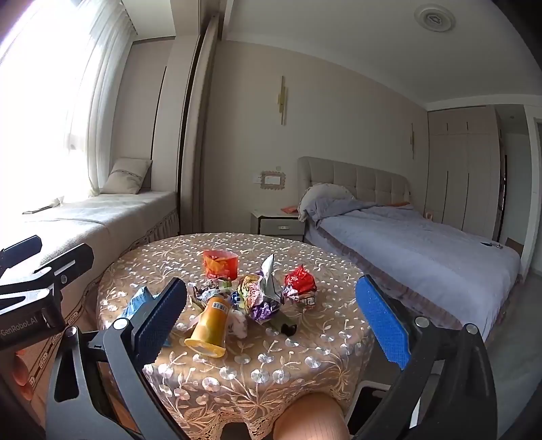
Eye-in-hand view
Suppose the image were accidentally flipped top-to-bottom. On which side of centre would the pillow at x=127, y=176 then be, right or left?
Left
For a grab at the centre of this view, which way should the robot correct to get the pillow at x=127, y=176, left or right?
Left
Making a collage where they overlap and the real depth order is kept, which of the red wrapper at x=300, y=284 or the nightstand at x=275, y=223 goes behind?
The nightstand
